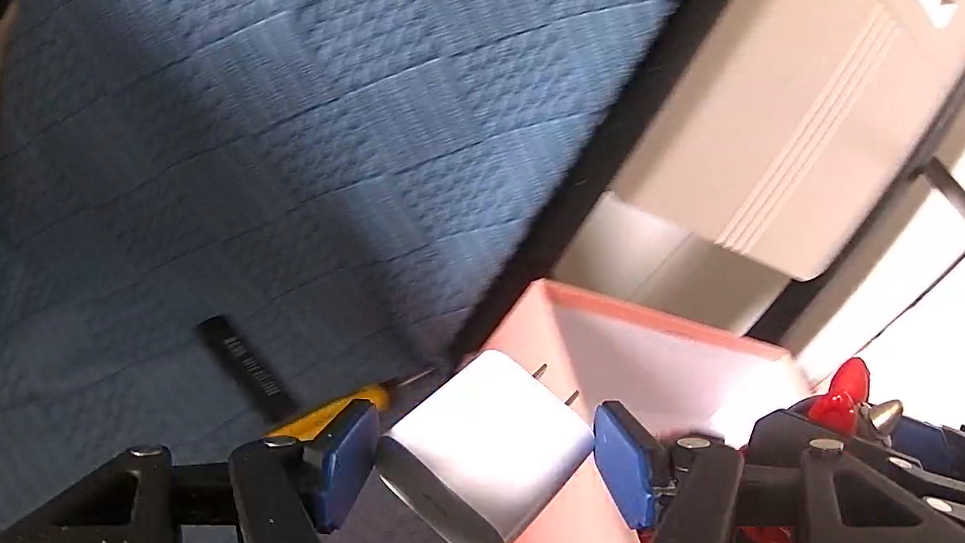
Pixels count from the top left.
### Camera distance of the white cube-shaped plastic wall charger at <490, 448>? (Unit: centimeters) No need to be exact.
About 14 cm from the camera.

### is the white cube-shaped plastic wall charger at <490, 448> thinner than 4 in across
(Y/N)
Y.

